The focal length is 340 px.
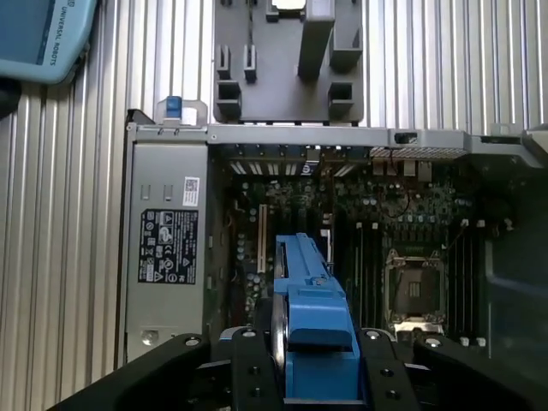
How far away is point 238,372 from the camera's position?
0.096 meters

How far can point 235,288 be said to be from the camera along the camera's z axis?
16.91 inches

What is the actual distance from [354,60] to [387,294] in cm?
31.1

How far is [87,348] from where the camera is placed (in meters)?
0.455

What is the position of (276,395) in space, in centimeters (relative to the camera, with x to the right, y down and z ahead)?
(0.1, 4.7, 8.6)

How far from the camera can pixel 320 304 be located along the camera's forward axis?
114mm

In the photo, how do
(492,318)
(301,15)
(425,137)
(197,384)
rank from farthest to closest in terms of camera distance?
(301,15) → (492,318) → (425,137) → (197,384)

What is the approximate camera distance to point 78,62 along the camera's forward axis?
1.515ft

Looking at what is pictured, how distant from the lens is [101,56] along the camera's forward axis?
482 mm

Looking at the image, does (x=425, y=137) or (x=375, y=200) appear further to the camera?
(x=375, y=200)

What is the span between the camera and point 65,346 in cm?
45.2

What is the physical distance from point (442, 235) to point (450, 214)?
1.19 inches

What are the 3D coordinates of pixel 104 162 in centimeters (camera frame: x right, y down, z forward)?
(-23.3, -6.7, 46.7)

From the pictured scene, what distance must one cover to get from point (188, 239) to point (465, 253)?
355mm

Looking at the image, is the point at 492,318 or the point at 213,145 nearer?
the point at 213,145

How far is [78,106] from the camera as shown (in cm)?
47.3

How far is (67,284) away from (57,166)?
0.164 m

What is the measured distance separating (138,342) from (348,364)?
240 mm

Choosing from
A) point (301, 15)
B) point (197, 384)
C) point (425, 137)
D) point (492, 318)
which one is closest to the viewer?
point (197, 384)

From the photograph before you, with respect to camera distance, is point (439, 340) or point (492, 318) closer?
point (439, 340)

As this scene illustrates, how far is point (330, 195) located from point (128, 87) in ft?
1.061

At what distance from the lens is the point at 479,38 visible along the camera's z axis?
47.7 cm

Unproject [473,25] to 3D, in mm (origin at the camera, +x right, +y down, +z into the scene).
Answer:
(284, -262, 475)
